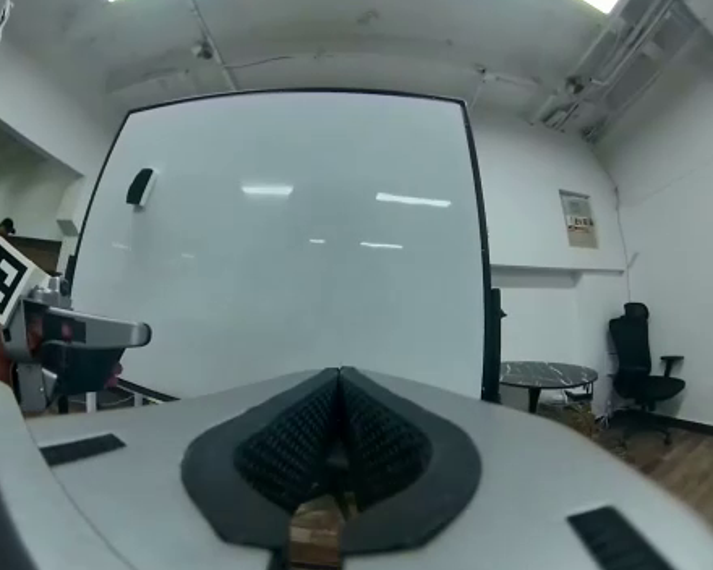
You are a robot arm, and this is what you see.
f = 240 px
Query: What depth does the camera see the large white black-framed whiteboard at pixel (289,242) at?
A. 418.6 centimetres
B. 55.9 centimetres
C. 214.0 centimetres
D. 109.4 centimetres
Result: B
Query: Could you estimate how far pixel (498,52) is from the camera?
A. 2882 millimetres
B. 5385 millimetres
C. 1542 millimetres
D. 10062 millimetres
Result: C
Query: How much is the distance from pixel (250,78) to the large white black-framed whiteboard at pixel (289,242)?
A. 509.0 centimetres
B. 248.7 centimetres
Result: B
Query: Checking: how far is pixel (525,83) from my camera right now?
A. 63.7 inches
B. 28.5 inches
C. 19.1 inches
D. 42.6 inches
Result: A
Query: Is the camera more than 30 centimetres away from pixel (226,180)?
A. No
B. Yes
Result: B
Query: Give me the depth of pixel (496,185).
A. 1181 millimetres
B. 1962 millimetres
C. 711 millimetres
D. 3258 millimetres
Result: B
